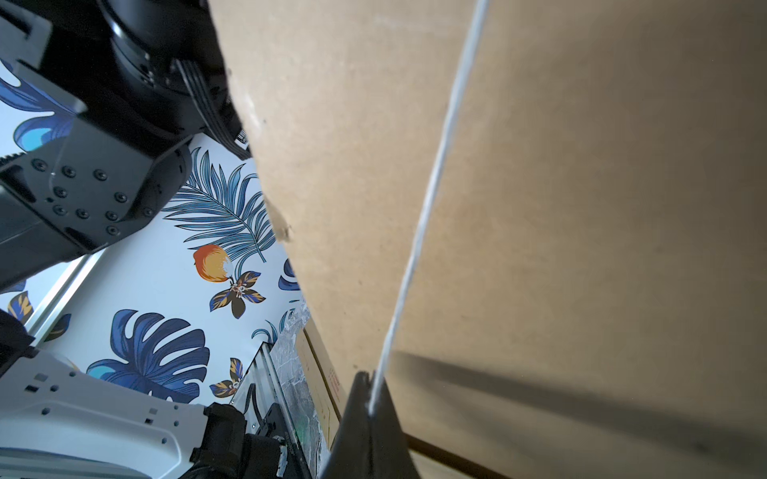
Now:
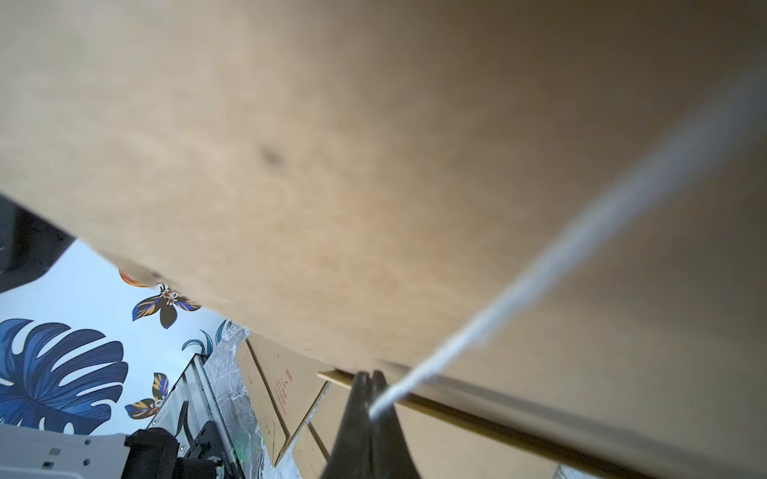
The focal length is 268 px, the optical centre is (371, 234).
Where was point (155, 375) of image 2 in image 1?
[231, 360]
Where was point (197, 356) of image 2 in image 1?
[264, 344]
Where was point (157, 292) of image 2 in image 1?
[228, 286]
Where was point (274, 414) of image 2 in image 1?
[328, 400]
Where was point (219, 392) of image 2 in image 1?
[283, 377]
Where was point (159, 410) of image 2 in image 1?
[236, 391]
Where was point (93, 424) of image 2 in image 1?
[186, 399]
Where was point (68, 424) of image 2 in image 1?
[169, 398]
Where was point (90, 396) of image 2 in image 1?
[183, 375]
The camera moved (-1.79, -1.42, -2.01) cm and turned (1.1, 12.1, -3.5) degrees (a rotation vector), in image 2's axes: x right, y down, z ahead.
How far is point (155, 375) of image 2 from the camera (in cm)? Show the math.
Match in image 1: (231, 360)
Lens distortion: small, but non-square pixels can throw off triangulation
Estimated depth ≈ 57.9 cm
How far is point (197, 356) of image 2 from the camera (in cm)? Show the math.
Match in image 1: (264, 344)
Lens distortion: small, but non-square pixels can throw off triangulation
Estimated depth ≈ 62.6 cm
